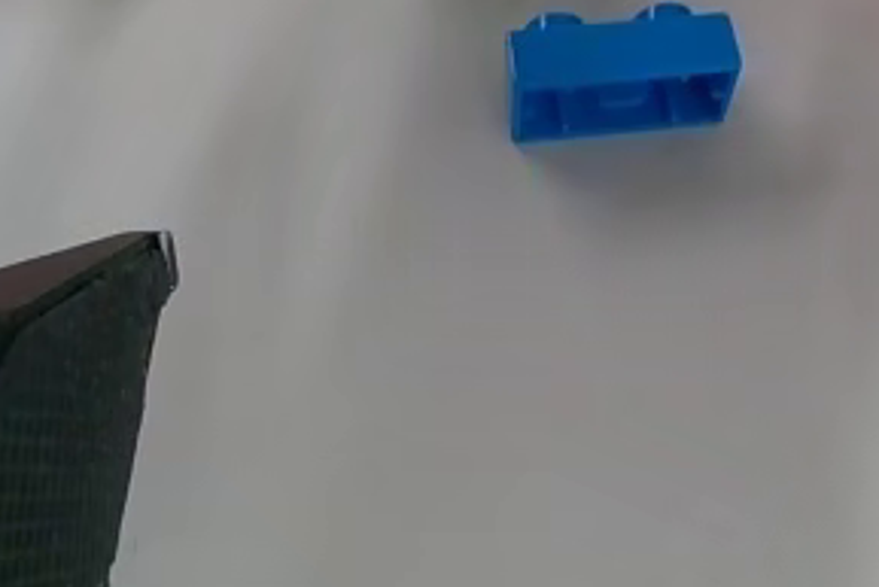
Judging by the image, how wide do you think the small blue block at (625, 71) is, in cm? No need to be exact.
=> 2 cm
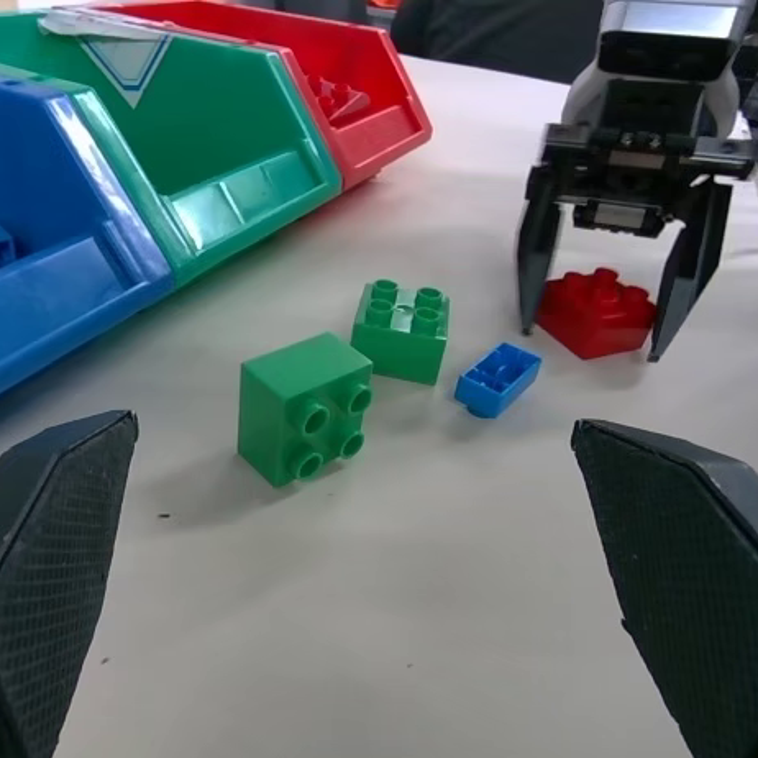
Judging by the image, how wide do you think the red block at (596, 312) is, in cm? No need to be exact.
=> 4 cm
